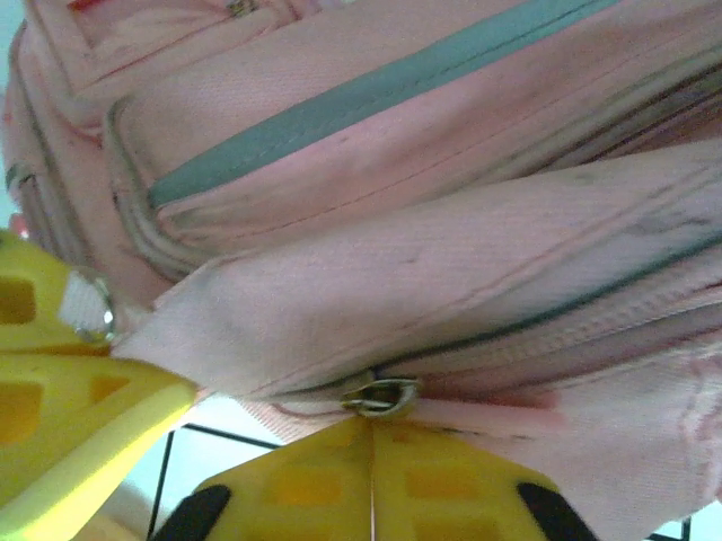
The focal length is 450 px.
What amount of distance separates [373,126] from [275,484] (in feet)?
0.26

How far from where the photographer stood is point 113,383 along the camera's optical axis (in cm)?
7.8

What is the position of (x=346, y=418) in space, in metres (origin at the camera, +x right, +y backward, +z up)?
(-0.003, -0.088, -0.028)

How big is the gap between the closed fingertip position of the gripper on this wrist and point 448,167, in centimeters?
6.4

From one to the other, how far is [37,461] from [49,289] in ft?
0.10

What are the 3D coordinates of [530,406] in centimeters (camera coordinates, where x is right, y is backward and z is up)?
(3.3, -8.6, -2.6)

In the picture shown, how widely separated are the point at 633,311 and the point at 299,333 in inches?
2.19

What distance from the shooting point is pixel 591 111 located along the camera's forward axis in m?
0.10

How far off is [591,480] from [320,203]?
0.09 metres

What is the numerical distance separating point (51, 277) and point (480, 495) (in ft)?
0.27

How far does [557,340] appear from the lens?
7.6cm

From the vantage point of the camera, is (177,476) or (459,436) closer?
(459,436)

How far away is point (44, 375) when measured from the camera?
72mm

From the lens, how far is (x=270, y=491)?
0.07 metres

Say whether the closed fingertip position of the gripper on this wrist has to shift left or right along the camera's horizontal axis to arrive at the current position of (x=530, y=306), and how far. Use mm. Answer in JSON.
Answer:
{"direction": "right", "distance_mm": 25}

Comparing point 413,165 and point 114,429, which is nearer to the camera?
point 114,429

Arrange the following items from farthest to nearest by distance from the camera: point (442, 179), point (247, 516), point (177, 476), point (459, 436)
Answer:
point (177, 476)
point (442, 179)
point (459, 436)
point (247, 516)

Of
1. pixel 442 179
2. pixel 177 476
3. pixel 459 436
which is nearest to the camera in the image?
pixel 459 436

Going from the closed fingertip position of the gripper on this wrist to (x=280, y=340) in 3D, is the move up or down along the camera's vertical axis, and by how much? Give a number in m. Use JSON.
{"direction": "up", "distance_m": 0.024}

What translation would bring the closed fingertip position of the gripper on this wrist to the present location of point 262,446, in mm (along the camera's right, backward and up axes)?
(-63, -181, -72)

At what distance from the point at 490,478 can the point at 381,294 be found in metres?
0.03

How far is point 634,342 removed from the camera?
8.0 centimetres

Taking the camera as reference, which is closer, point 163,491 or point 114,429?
point 114,429

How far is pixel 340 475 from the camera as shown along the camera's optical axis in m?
0.07

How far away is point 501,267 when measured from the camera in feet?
0.21

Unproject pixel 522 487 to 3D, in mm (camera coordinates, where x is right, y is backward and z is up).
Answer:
(23, -62, -30)

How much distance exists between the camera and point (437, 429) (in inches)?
3.35
